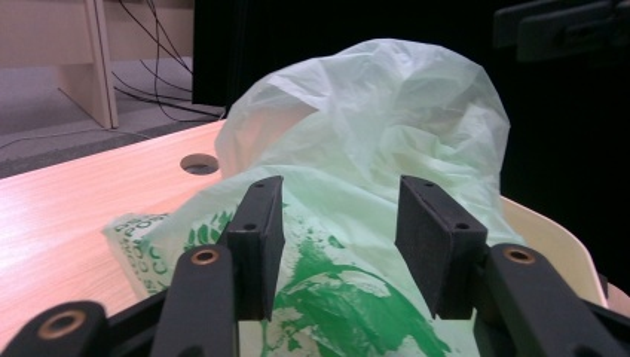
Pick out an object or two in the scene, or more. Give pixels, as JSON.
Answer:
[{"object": "bag", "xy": [372, 112]}]

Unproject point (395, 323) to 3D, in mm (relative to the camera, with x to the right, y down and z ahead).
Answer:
(30, 53, 118)

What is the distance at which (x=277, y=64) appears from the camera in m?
1.436

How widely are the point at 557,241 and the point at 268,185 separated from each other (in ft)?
0.727

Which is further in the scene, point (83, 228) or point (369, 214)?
point (83, 228)

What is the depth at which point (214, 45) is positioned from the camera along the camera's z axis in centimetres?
143.3

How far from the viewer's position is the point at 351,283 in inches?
5.00

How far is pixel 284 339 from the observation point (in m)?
0.129

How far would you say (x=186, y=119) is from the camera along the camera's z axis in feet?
5.817

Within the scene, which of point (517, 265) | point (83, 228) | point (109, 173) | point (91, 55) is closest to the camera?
point (517, 265)

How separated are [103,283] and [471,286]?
0.287 m

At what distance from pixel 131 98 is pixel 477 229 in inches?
83.90

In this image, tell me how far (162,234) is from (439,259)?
0.472 feet

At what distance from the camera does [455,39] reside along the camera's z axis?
35.96 inches

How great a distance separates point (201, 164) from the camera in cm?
42.3

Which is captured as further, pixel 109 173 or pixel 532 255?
pixel 109 173

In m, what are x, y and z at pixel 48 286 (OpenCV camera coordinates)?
(-0.207, 0.084, 0.249)

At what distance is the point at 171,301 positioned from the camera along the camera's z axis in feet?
0.183
